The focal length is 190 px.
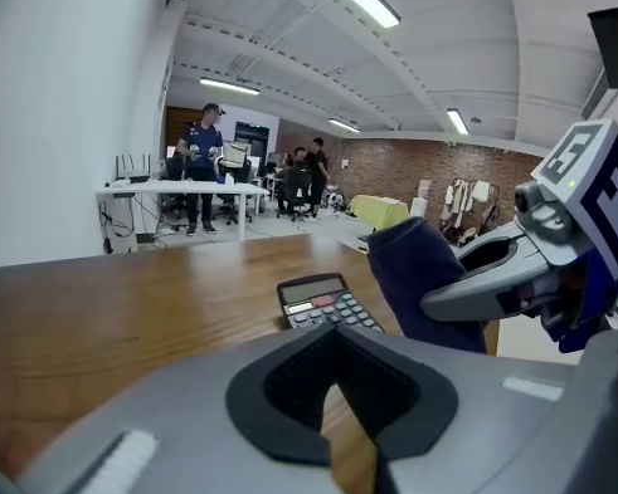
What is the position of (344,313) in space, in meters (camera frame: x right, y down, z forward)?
(0.050, 0.098, 0.266)

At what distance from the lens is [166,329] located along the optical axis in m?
0.22

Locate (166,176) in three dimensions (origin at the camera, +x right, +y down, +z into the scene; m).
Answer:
(-2.291, -1.077, 2.592)

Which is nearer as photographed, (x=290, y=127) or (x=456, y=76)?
(x=456, y=76)

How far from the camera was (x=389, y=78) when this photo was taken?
95.72 inches

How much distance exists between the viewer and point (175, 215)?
117.65 inches

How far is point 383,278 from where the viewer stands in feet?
0.52

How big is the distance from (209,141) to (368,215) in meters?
2.40

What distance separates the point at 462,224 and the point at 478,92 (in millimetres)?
2781

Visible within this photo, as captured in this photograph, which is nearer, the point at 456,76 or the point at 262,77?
the point at 456,76

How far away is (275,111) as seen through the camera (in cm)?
437.6

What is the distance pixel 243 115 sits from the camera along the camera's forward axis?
4918mm

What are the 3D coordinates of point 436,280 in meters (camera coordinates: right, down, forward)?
(0.100, 0.028, 0.131)

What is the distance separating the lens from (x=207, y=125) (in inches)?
78.49

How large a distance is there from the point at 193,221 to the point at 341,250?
100.13 inches

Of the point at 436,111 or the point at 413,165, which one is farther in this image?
the point at 413,165

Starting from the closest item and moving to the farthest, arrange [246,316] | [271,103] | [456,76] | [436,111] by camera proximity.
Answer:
[246,316], [456,76], [436,111], [271,103]

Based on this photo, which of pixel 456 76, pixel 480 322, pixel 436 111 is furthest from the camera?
pixel 436 111

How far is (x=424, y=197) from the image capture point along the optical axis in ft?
14.11

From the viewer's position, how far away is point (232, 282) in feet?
1.15

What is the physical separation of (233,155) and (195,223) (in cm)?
110.6

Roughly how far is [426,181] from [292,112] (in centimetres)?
406.6

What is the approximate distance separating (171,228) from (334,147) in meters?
5.72
